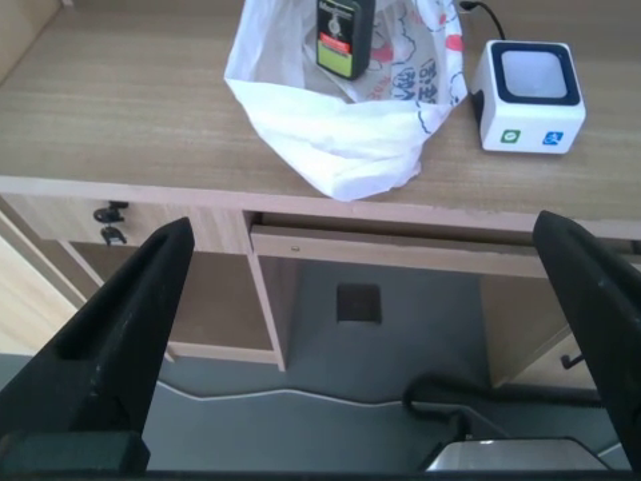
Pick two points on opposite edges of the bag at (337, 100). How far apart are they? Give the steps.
True size ≈ 22.1 cm
Edges: (238, 100), (462, 100)
Apparent size = 462 − 238 = 224 px
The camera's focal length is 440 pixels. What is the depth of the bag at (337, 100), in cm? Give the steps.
Depth = focal length × true size ÷ apparent size = 440 × 22.1 ÷ 224 = 43.4 cm
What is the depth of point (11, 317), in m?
0.844
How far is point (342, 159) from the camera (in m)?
0.425
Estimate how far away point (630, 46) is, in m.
0.618
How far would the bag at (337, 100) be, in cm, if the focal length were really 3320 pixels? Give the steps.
Depth = focal length × true size ÷ apparent size = 3320 × 22.1 ÷ 224 = 327.6 cm
